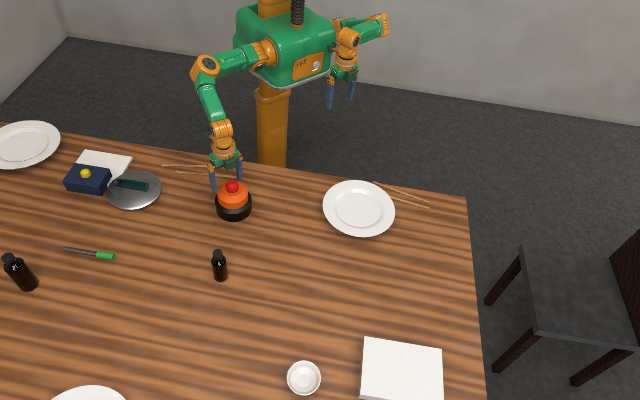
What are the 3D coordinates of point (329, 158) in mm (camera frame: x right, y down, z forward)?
(60, -264, 2842)

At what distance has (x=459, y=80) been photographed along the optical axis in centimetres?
328.2

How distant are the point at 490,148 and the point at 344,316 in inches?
84.82

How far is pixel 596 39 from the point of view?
9.589ft

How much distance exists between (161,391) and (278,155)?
123.2 cm

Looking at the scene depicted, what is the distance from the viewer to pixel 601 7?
9.089ft

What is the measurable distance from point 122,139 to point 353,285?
6.659ft

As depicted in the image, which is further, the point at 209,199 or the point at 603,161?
the point at 603,161

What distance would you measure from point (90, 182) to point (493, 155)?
2.465 metres

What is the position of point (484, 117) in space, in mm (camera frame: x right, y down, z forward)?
(1203, -603, 3266)

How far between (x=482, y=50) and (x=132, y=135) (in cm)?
240.3

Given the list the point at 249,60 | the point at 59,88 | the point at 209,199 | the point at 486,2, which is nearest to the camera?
the point at 249,60

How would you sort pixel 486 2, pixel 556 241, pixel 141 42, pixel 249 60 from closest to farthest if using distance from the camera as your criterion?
1. pixel 249 60
2. pixel 556 241
3. pixel 486 2
4. pixel 141 42

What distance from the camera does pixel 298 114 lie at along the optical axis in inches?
121.85

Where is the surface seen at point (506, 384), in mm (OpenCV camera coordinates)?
(839, 830, 2008)

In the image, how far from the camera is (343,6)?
9.790ft

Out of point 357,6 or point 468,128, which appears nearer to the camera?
point 357,6

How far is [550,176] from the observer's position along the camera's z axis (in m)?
2.922

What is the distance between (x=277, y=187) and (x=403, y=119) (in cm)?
178.6

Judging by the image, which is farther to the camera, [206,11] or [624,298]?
[206,11]

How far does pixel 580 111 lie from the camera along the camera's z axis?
3.341 metres

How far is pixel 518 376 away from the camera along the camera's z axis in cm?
203.7

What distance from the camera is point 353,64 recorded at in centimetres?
137.2
